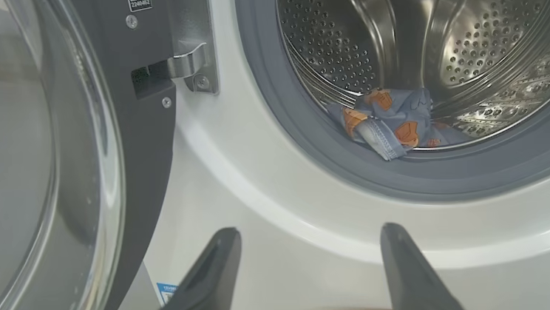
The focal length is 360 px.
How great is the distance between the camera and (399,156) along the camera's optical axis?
36.6 cm

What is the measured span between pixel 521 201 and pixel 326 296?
9.25 inches

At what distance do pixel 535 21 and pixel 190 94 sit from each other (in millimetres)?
509

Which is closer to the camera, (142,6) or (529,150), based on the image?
(142,6)

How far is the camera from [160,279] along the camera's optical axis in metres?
0.451

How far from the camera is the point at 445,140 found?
38.3cm

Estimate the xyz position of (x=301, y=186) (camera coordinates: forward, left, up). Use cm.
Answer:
(35.7, -2.6, -3.1)

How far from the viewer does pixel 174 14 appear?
25.7cm

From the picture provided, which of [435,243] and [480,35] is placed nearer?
[435,243]

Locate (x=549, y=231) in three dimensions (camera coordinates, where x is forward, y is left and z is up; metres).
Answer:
(0.332, -0.272, -0.076)

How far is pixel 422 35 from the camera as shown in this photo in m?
0.554

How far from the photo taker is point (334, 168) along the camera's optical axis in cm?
34.0

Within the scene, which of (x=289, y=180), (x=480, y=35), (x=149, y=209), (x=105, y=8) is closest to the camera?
(x=105, y=8)

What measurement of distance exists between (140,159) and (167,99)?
44 millimetres

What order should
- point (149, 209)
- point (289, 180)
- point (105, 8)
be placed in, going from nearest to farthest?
point (105, 8) < point (149, 209) < point (289, 180)

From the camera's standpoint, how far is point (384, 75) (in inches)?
23.30

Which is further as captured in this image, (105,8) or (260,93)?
(260,93)

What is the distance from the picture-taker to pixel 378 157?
36.3cm

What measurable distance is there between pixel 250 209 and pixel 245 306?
167 mm

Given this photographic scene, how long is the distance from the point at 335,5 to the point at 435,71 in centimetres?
19.4

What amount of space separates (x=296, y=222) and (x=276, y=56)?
0.561 ft

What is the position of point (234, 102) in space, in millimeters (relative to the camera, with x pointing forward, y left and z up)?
(315, 33, 44)

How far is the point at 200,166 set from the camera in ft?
1.120
